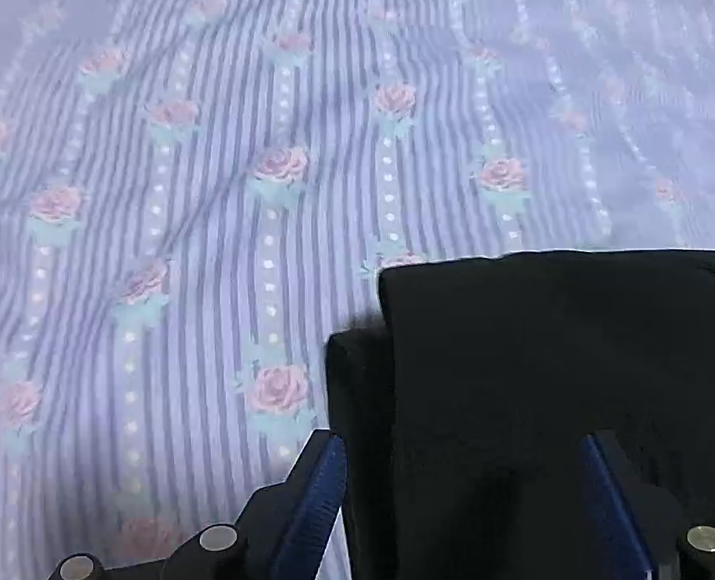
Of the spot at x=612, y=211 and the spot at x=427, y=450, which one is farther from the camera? the spot at x=612, y=211
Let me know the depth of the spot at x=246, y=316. approx. 18 cm
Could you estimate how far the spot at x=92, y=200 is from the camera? approx. 19 cm
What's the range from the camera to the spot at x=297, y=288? approx. 19 cm
